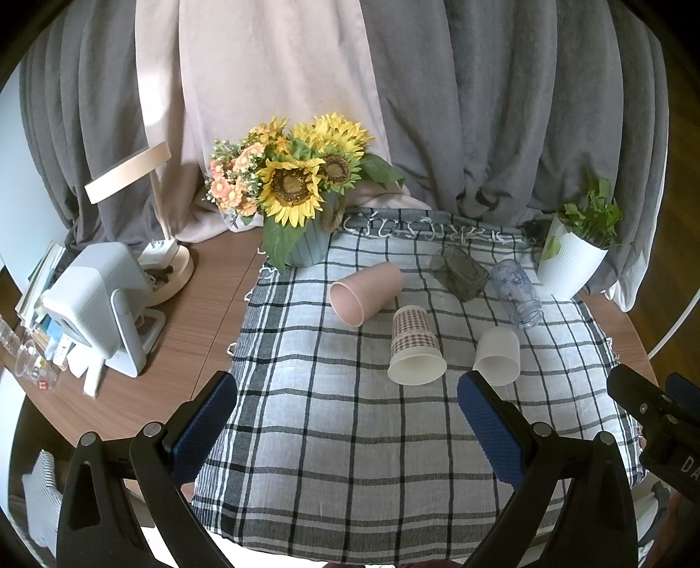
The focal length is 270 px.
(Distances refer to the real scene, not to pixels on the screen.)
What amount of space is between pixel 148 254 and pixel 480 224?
0.766 metres

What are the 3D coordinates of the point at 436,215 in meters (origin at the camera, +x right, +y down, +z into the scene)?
(0.206, -0.187, 0.574)

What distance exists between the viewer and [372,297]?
390 mm

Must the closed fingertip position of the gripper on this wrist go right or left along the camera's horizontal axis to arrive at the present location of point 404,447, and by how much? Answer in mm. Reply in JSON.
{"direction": "right", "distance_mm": 70}

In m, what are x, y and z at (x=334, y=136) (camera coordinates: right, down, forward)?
(-0.019, -0.256, 0.375)

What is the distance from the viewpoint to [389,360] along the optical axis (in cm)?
37.6

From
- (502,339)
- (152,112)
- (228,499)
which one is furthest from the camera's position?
(152,112)

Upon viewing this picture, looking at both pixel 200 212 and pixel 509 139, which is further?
pixel 200 212

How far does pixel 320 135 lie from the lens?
0.365m

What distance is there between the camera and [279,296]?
46.6 cm

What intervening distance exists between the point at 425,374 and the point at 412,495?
16.0 cm

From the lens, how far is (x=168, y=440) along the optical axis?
0.060m

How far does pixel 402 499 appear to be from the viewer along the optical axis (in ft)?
0.787

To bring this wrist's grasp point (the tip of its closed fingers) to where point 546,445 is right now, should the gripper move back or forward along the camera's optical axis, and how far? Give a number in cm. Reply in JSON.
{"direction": "back", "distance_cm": 7.6}

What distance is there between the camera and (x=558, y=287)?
44.1 cm

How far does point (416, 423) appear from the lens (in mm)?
308

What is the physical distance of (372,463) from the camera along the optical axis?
0.274 meters

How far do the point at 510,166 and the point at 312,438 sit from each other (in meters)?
0.583

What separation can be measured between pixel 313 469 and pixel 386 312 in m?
0.268

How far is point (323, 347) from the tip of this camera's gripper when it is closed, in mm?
264

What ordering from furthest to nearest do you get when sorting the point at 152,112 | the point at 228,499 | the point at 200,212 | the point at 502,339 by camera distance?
the point at 200,212 > the point at 152,112 > the point at 502,339 > the point at 228,499

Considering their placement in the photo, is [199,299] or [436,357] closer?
[436,357]

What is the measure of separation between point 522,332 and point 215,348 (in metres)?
0.523

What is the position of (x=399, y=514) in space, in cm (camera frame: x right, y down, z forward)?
(5.9, 24.7, 22.7)

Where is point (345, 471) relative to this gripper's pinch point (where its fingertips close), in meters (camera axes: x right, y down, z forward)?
(-0.001, 0.171, 0.137)

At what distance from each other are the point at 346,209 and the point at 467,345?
38.6cm

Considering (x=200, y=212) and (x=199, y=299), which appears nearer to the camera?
(x=199, y=299)
